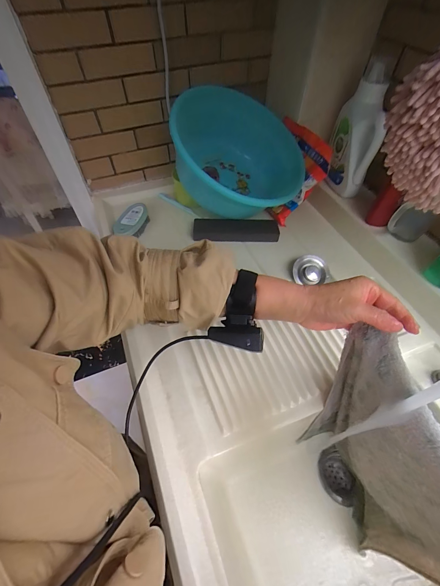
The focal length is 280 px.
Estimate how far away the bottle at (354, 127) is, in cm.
60.7
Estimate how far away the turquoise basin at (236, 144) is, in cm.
64.8
